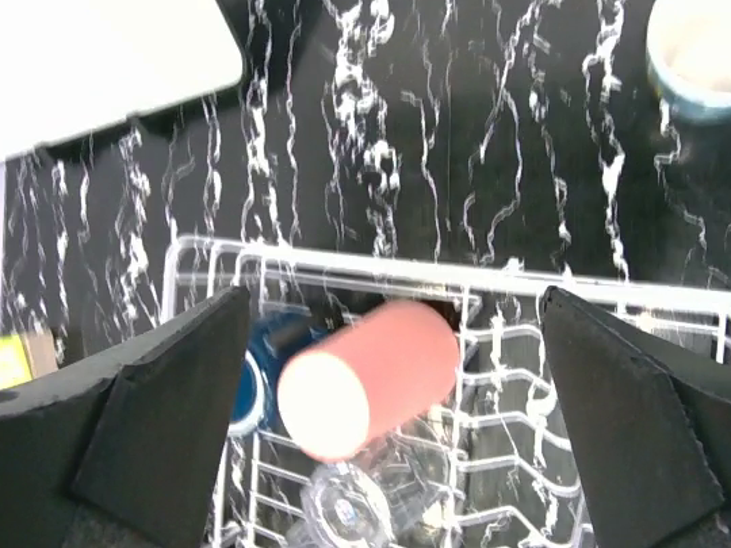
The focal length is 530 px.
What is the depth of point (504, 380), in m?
0.41
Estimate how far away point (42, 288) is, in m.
0.63
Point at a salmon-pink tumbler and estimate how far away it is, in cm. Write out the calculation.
Location: (370, 378)
Edge pixels: (339, 330), (397, 425)
Apparent size = sqrt((397 - 339)**2 + (425 - 330)**2) = 111 px
Physical size ~ 6.8 cm
Distance from the camera = focal length * physical size / apparent size = 530 * 6.8 / 111 = 32.5 cm
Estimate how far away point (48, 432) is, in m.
0.07
